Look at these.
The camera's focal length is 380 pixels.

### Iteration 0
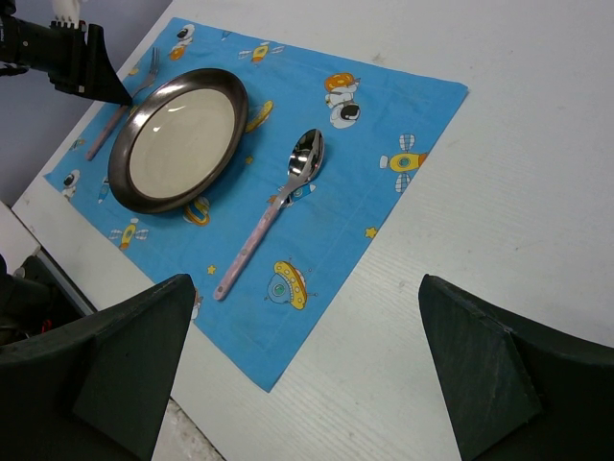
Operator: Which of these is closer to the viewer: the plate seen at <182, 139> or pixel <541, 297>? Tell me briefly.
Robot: Looks like pixel <541, 297>.
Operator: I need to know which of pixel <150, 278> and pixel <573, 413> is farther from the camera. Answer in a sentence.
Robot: It's pixel <150, 278>.

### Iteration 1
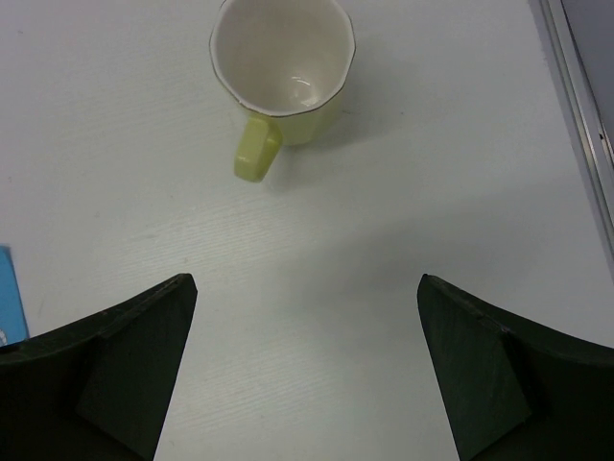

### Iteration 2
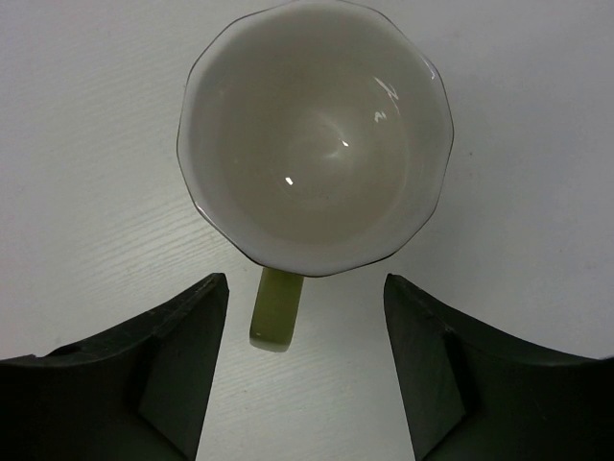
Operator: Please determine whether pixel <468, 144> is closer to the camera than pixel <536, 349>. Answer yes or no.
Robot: No
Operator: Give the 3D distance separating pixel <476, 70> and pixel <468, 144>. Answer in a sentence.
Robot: My estimate is 4.3 cm.
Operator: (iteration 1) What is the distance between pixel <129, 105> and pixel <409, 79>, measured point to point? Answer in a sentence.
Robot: It comes to 24.5 cm.
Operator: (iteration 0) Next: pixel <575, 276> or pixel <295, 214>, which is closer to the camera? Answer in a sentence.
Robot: It looks like pixel <575, 276> is nearer.
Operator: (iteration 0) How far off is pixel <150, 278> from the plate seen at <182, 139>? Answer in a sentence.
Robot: I get 19.0 cm.
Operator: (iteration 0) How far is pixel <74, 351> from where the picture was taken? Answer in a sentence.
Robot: That's 7.6 cm.
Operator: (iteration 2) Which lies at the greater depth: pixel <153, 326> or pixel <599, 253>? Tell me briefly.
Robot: Probably pixel <599, 253>.
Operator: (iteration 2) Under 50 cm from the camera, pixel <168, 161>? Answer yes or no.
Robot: Yes
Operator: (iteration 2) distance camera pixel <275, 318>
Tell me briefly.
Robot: Approximately 14.2 cm.
